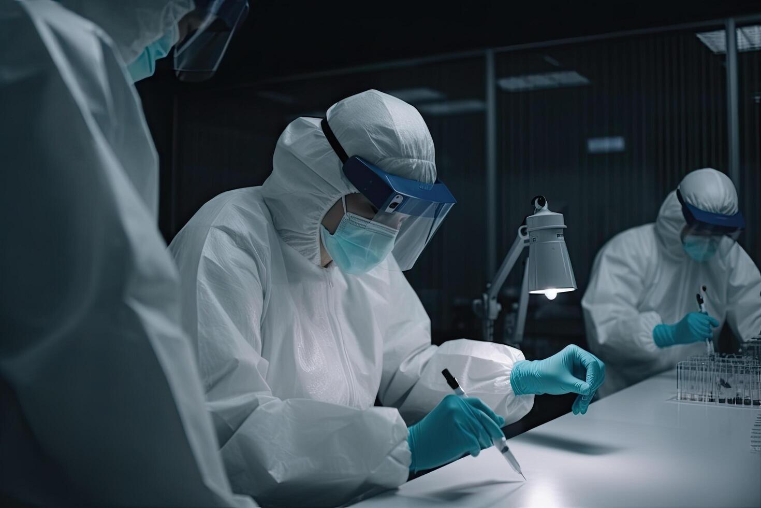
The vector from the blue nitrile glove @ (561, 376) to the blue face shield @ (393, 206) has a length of 1.3 feet.
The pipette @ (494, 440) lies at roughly 4.4 feet from the camera.
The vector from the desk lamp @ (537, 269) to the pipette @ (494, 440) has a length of 1.1 feet.
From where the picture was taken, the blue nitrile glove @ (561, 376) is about 5.2 feet away.
